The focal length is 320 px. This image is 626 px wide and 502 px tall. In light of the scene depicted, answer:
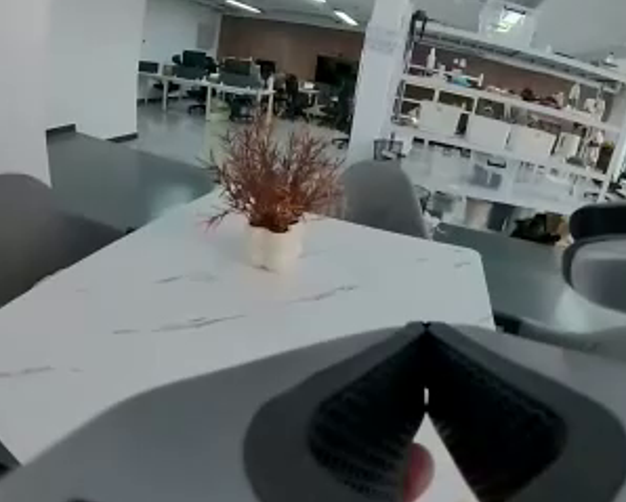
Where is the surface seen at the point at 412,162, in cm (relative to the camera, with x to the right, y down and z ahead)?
(89.7, -80.1, 273.8)

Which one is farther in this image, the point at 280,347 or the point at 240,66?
the point at 240,66

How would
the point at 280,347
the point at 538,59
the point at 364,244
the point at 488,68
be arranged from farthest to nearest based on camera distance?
the point at 488,68 > the point at 538,59 > the point at 364,244 > the point at 280,347

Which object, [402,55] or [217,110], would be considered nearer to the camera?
[402,55]

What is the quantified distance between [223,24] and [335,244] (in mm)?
6342

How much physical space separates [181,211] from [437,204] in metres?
2.54

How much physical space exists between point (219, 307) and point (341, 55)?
5348mm

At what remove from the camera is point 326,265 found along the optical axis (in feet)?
2.00

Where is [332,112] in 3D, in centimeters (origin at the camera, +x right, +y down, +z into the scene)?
(24.3, -226.1, 494.1)

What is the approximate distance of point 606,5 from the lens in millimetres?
1574

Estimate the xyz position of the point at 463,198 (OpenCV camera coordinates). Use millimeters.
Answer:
(1372, -451, 2680)

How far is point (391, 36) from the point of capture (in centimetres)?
186.6

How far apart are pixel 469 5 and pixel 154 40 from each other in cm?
542.0

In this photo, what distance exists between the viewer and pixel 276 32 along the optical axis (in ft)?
16.06

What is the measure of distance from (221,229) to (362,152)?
1912 mm

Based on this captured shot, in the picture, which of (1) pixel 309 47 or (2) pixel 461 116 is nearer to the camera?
(2) pixel 461 116

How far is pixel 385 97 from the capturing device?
2.10 m

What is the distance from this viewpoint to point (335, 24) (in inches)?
174.49

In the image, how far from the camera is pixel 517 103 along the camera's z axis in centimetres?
181.2

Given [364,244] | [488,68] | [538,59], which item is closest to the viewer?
[364,244]

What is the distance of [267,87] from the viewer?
16.991 feet

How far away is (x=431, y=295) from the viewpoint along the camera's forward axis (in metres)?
0.55

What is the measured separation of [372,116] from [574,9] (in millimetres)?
2785
